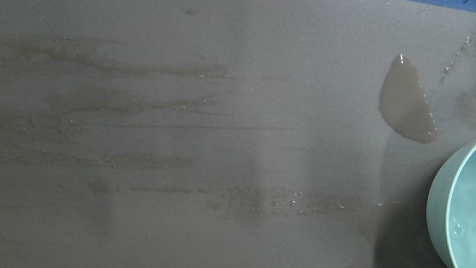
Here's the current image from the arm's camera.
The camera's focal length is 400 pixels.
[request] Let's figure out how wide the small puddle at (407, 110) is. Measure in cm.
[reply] 3.3 cm
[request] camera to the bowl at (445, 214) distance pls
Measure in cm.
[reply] 22.7 cm
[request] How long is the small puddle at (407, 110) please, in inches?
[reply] 2.1 in
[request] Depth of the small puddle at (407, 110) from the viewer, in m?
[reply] 0.267 m
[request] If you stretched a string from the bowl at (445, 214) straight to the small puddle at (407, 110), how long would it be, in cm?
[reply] 7.6 cm
